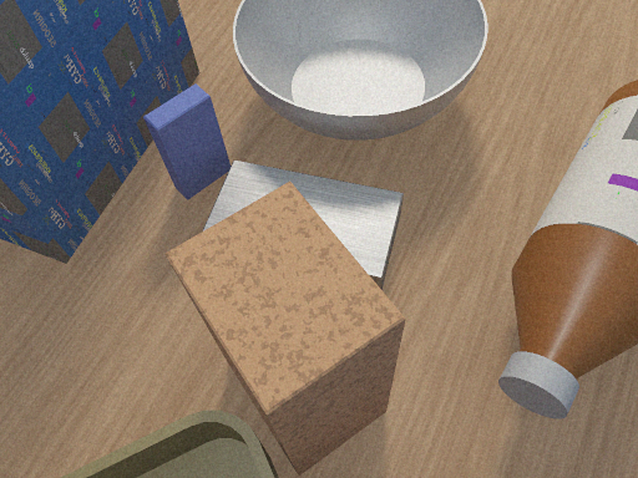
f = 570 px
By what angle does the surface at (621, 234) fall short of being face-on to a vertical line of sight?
1°
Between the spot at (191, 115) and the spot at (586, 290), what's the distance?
21 centimeters
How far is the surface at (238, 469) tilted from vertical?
90°
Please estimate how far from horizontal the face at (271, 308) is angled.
0°
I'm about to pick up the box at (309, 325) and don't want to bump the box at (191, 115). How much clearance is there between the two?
10 centimeters
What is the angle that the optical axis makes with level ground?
59°
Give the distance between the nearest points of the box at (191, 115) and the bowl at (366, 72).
3 centimeters
